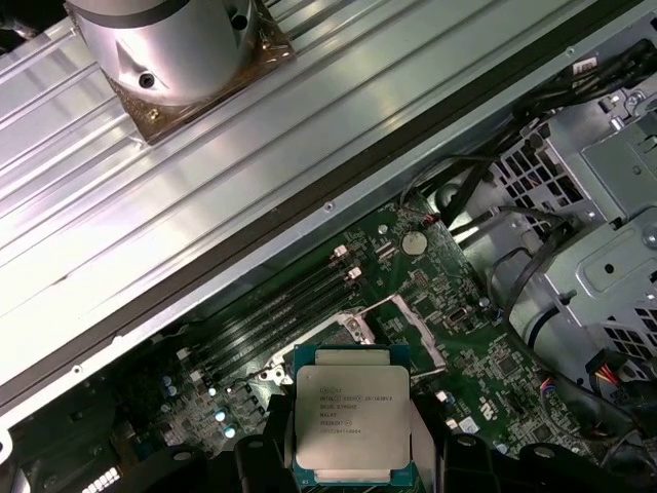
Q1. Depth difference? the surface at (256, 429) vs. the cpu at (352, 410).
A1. 17.3 cm

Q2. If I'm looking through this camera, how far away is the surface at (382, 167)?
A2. 19.0 cm

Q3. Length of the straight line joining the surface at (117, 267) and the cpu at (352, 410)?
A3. 28.5 cm

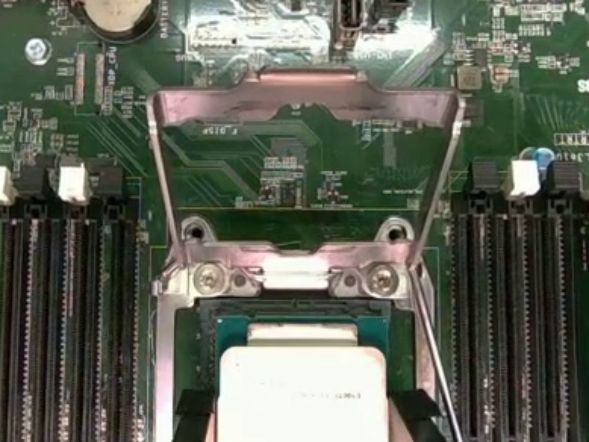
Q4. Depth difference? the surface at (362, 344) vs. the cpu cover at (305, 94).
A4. 4.8 cm

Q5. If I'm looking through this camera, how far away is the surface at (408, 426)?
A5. 13.3 cm

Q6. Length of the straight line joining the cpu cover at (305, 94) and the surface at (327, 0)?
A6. 7.3 cm

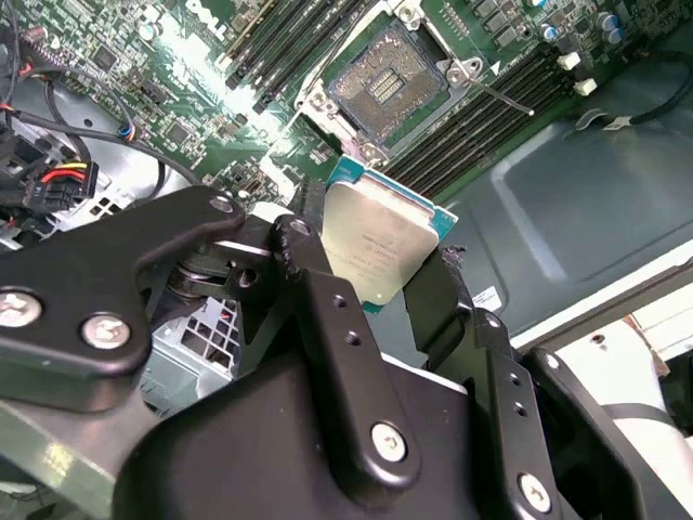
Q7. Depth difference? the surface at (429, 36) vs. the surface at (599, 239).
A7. 4.9 cm

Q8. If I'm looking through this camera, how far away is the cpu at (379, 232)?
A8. 14.6 cm

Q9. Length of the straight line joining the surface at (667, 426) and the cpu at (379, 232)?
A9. 32.1 cm

